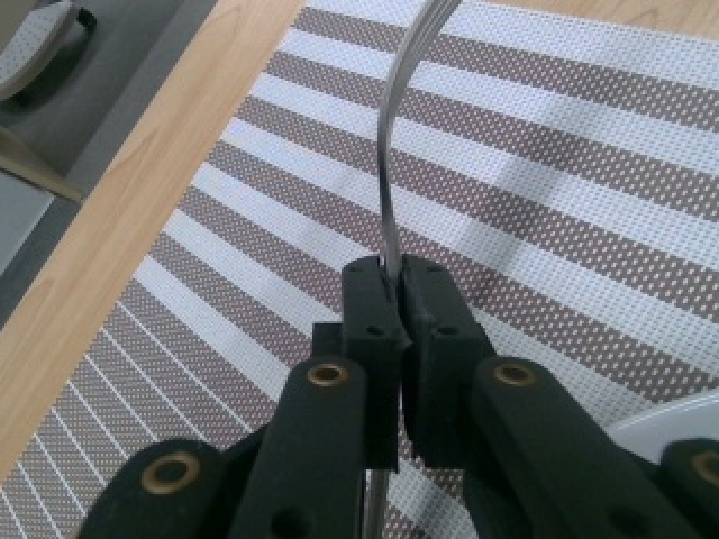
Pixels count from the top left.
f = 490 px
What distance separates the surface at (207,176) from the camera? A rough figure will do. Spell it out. Twenty centimetres
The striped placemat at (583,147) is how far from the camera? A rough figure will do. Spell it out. Fourteen centimetres
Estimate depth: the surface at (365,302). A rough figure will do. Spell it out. Nine centimetres
